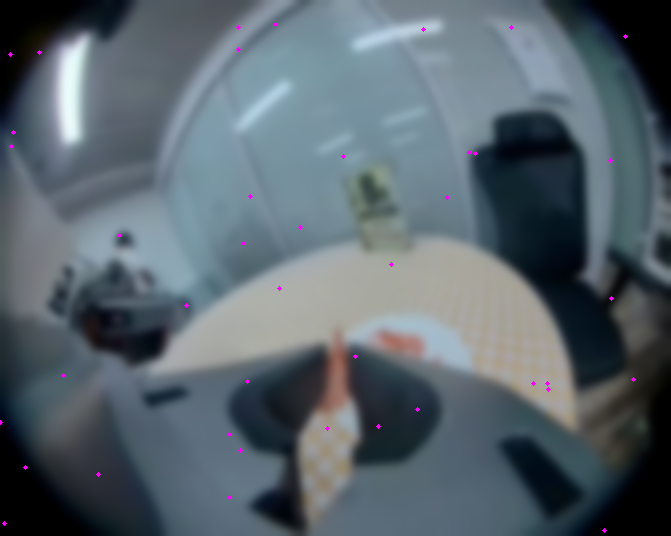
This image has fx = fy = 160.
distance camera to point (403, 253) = 40.6 centimetres.
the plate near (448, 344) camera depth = 13.7 centimetres.
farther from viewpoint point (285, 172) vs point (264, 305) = Point (285, 172).
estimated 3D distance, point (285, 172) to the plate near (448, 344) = 99.9 centimetres.
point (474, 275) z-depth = 22.0 centimetres.
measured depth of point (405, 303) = 23.5 centimetres.
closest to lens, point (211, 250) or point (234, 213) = Point (234, 213).
